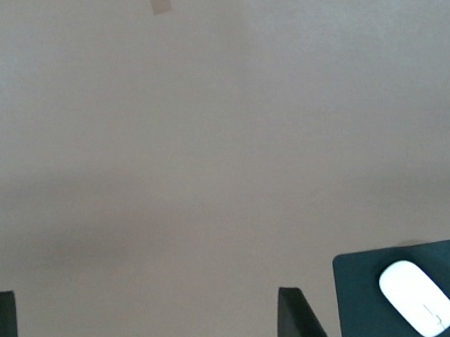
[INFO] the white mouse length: 110 millimeters
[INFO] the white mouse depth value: 551 millimeters
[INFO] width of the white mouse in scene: 57 millimeters
